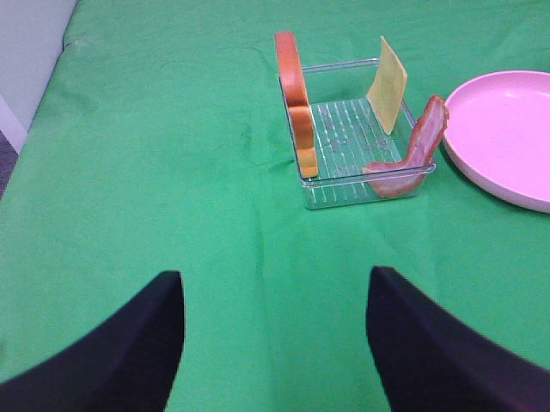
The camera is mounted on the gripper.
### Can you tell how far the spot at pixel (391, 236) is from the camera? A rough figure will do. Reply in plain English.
The estimated depth of the spot at pixel (391, 236) from the camera is 0.42 m.

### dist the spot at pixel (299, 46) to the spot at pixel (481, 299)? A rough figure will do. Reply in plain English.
The spot at pixel (481, 299) lies at a distance from the spot at pixel (299, 46) of about 0.44 m.

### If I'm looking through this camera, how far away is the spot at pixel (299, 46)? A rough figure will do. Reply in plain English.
In this image, the depth of the spot at pixel (299, 46) is roughly 0.65 m.

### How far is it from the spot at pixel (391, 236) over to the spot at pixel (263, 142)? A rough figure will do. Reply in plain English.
The spot at pixel (391, 236) and the spot at pixel (263, 142) are 0.19 m apart.

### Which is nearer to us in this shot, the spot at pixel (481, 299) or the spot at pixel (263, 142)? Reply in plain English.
Out of the spot at pixel (481, 299) and the spot at pixel (263, 142), closest to the camera is the spot at pixel (481, 299).

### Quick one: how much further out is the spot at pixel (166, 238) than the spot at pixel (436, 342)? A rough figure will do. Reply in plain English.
Taking the spot at pixel (436, 342) as the reference, the spot at pixel (166, 238) is farther away by 0.35 m.

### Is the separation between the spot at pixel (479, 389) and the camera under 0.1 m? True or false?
True

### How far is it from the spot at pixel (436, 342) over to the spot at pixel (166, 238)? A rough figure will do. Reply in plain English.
As the crow flies, the spot at pixel (436, 342) to the spot at pixel (166, 238) is 0.38 m.

